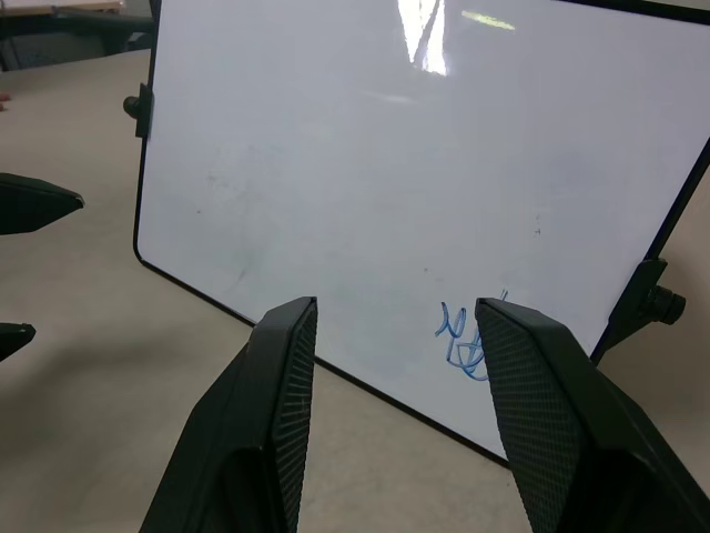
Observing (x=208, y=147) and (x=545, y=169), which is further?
(x=208, y=147)

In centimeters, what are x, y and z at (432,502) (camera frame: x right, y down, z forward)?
(3.9, 11.1, 20.5)

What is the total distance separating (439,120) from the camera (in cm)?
20.1

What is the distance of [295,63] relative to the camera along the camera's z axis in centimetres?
22.7

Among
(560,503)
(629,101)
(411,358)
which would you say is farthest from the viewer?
(411,358)

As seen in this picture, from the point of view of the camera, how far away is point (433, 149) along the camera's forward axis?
20.6 centimetres

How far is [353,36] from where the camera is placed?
211 millimetres

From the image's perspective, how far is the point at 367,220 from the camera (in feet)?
0.748

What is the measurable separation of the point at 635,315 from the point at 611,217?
4.4 centimetres

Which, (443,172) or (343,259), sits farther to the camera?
(343,259)

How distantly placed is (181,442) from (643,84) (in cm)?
19.6

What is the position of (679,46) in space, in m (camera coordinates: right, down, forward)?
(0.121, -0.081, 0.159)

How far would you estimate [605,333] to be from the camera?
191mm

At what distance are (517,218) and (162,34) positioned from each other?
233 millimetres

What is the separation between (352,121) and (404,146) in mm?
30

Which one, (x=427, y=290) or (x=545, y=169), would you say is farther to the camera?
(x=427, y=290)

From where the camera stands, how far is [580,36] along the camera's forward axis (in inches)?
6.75

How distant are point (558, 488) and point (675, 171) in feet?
0.511

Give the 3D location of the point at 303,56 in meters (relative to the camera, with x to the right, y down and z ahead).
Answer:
(-0.024, -0.108, 0.224)

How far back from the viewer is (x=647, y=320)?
188mm

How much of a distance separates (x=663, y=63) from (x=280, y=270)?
0.202 metres

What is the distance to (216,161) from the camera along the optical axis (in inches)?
10.38

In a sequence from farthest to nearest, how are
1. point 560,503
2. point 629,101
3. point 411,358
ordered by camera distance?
1. point 411,358
2. point 629,101
3. point 560,503
